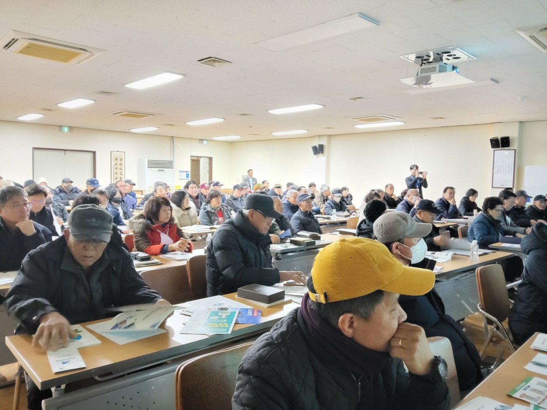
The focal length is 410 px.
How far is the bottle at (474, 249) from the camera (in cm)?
342.2
